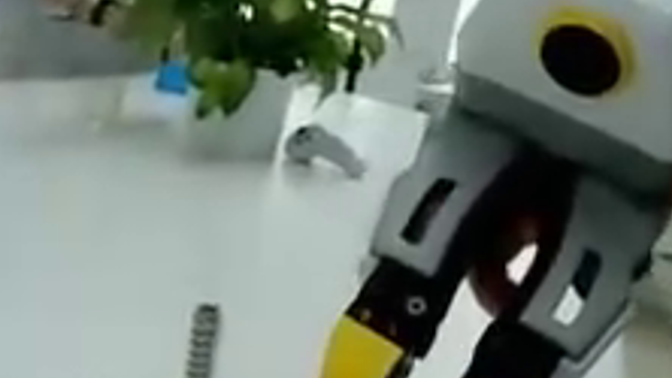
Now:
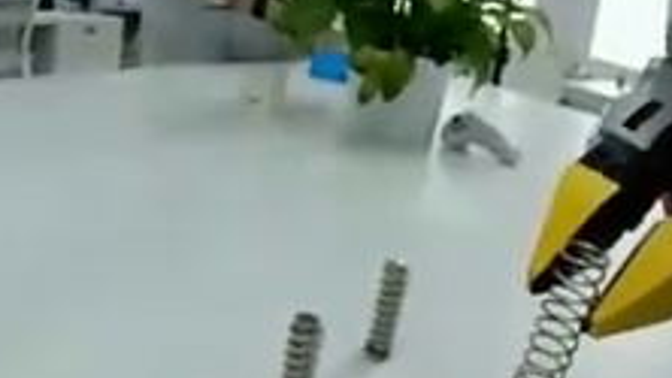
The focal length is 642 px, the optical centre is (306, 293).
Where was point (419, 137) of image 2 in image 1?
[262, 151]
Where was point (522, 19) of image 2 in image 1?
[372, 26]
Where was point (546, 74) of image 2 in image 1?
[402, 79]
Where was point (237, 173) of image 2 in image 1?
[65, 199]
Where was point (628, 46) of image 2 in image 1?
hidden
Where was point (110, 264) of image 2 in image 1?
out of view
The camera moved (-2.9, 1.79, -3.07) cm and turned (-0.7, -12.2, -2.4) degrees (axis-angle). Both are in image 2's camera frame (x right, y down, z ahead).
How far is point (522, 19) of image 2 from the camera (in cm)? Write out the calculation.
Match in image 1: (372, 26)
Lens distortion: too large to triangulate
Estimated depth ≈ 85.5 cm
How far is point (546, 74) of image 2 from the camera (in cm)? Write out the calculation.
Match in image 1: (402, 79)
Lens distortion: too large to triangulate
Estimated depth ≈ 421.8 cm
